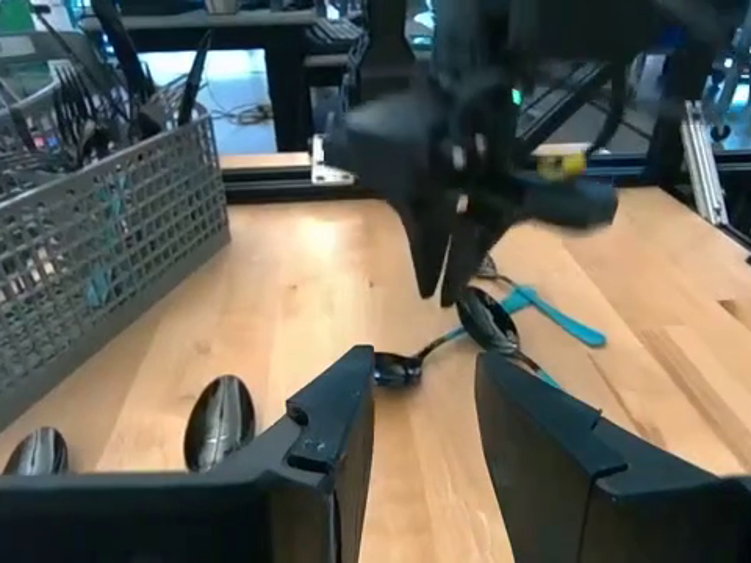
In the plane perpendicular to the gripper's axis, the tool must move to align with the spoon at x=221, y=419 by 10.8 cm left and 11.6 cm down.
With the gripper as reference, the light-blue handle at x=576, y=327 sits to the right.
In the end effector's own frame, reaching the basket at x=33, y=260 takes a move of 23.5 cm left, 3.7 cm down and 20.5 cm forward.
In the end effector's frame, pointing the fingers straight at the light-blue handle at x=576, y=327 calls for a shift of 13.6 cm right and 11.2 cm down.
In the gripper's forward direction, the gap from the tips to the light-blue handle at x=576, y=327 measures 26.9 cm.
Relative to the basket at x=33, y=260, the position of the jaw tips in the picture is lower.
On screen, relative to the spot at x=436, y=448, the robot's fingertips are higher.
